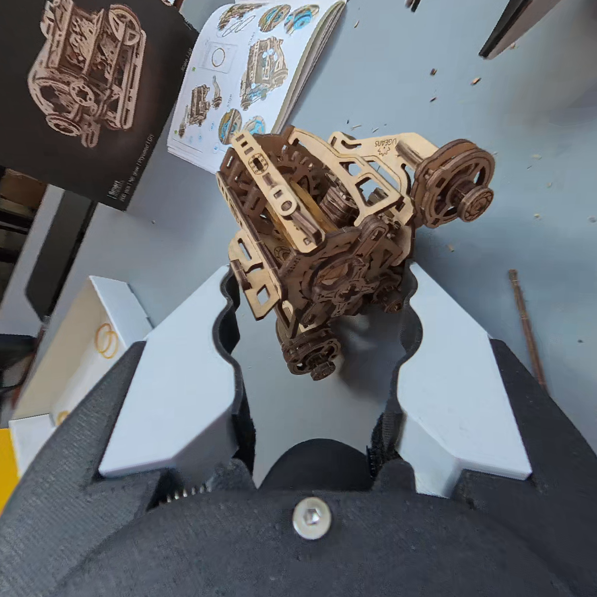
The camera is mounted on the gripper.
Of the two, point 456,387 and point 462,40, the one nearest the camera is point 456,387.
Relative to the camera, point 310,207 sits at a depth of 130 millimetres.
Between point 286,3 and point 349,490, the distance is 347 millimetres.
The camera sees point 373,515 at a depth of 50 millimetres.
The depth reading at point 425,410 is 69 millimetres.
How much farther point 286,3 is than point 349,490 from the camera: 103 millimetres.
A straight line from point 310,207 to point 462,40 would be 151 millimetres long.
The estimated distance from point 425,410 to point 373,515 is 27 millimetres.
